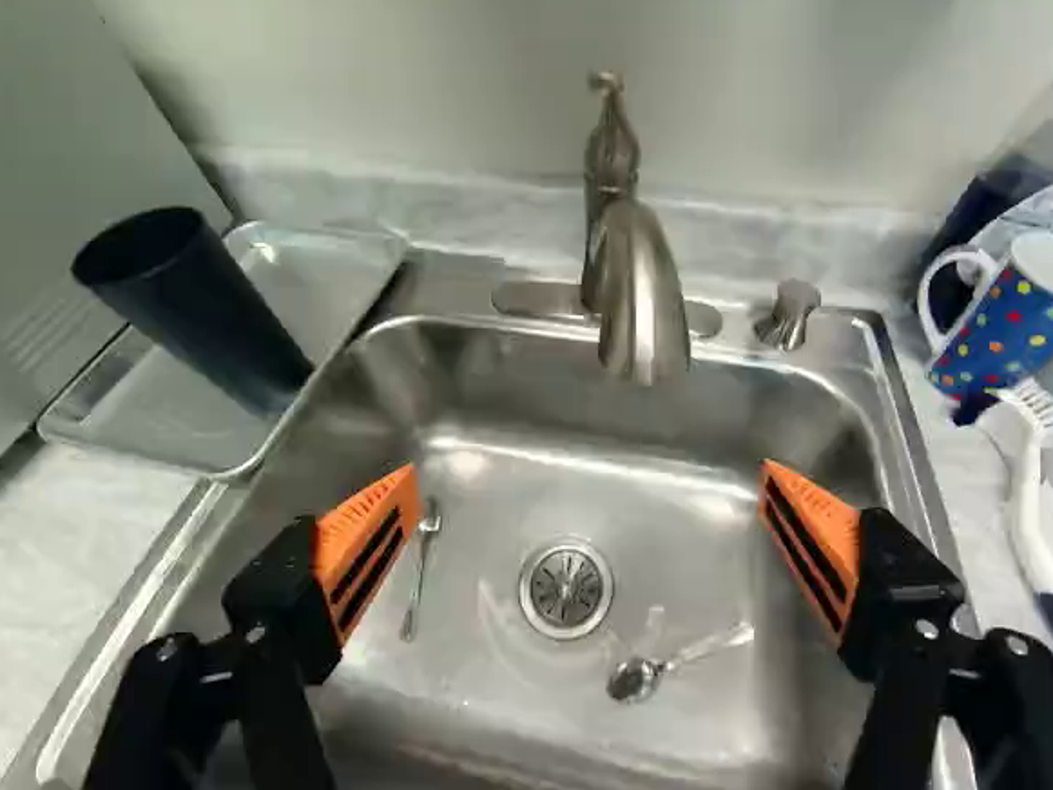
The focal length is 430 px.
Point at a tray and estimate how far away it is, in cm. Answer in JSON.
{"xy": [140, 403], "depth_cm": 42.3}
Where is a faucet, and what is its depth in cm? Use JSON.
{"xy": [631, 289], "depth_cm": 22.9}
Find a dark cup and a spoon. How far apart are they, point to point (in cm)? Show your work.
Dark cup: pixel (164, 301), depth: about 29.4 cm
Spoon: pixel (635, 678), depth: about 46.7 cm
Difference in the image plane: about 51.2 cm
Depth difference = 46.7 - 29.4 = 17.3 cm
Straight-line distance = sqrt(difference in the image plane^2 + depth difference^2) = sqrt(51.2^2 + 17.3^2) = 54.0 cm
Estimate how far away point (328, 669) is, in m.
0.121
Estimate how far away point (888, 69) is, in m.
0.364
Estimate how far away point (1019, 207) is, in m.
0.344
